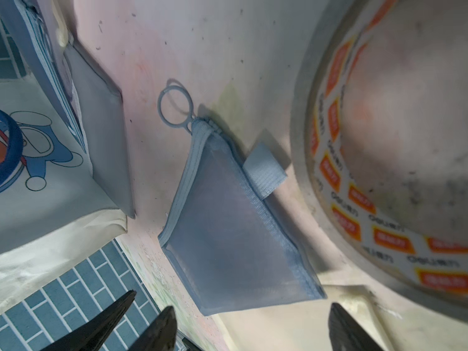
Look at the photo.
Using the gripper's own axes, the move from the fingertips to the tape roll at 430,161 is 5.9 cm to the right, 6.6 cm up and 0.3 cm forward.
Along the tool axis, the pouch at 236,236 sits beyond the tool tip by 6.9 cm.
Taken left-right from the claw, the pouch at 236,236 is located 0.9 cm to the left.
